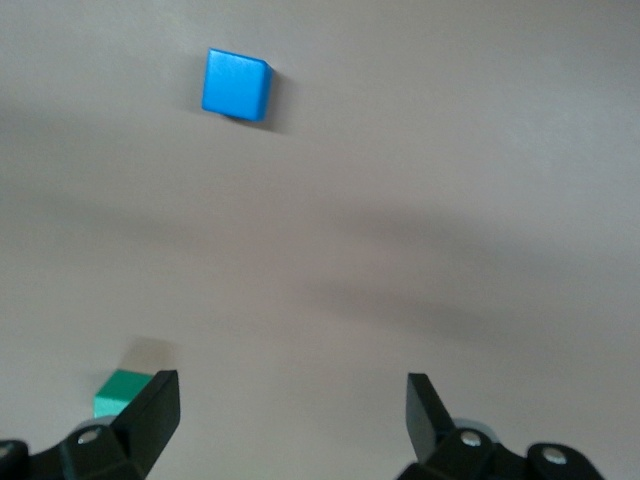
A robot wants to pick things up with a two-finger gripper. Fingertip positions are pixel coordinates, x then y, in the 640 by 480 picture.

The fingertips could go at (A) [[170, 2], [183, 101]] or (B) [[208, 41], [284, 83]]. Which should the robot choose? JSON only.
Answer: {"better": "B", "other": "misses"}

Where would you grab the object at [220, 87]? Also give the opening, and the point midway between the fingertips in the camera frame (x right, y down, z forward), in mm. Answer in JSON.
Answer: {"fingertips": [[201, 79], [279, 96]], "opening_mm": 73, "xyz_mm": [-76, -143, 359]}

